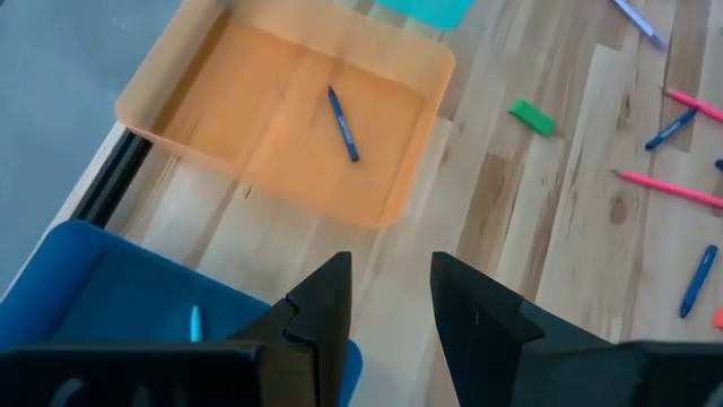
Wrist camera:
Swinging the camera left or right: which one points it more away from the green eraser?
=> left
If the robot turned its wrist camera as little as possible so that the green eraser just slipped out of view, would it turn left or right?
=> left
